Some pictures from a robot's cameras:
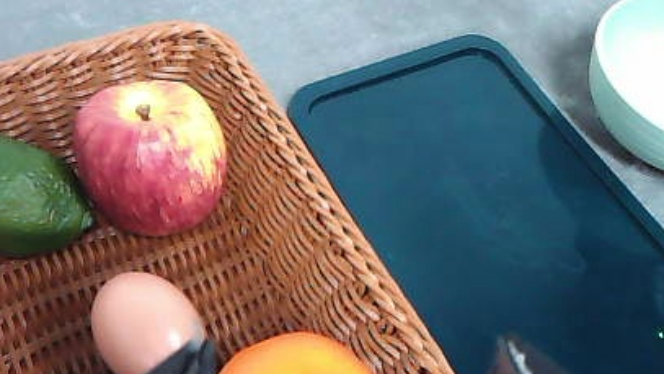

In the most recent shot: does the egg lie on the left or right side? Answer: left
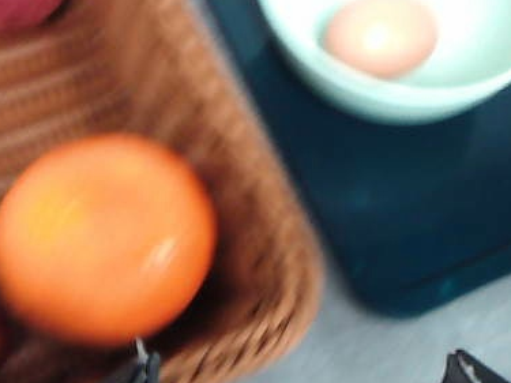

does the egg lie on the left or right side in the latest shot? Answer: right
